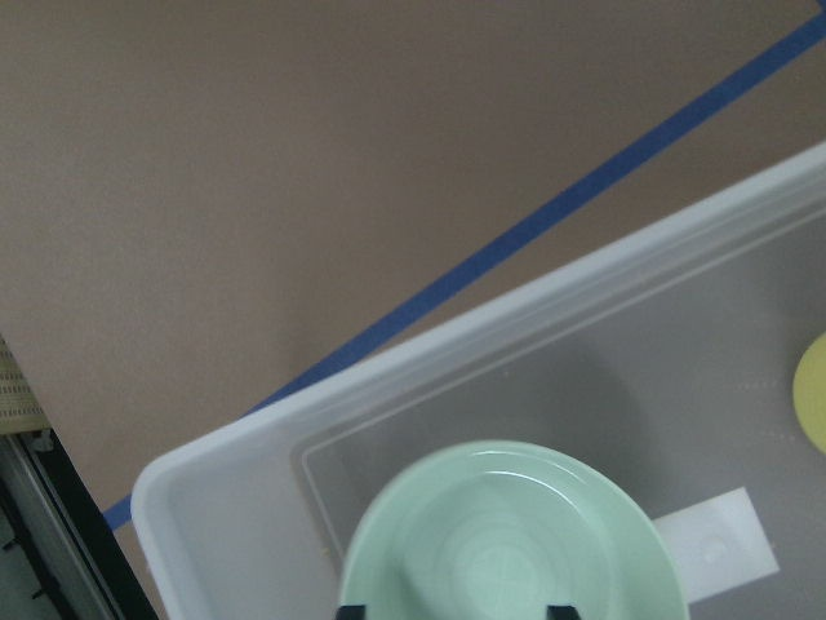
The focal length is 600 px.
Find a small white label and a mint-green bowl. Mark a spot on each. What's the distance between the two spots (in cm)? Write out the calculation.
Small white label: at (718, 545), depth ≈ 24.1 cm
Mint-green bowl: at (492, 530), depth ≈ 25.2 cm
Difference across the image ≈ 9.0 cm
Depth difference = 25.2 − 24.1 = 1.1 cm
Straight-line distance = √(difference across the image² + depth difference²) = √(9.0² + 1.1²) = 9.1 cm
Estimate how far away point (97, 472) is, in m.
0.284
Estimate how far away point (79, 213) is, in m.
0.296
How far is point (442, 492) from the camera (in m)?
0.255
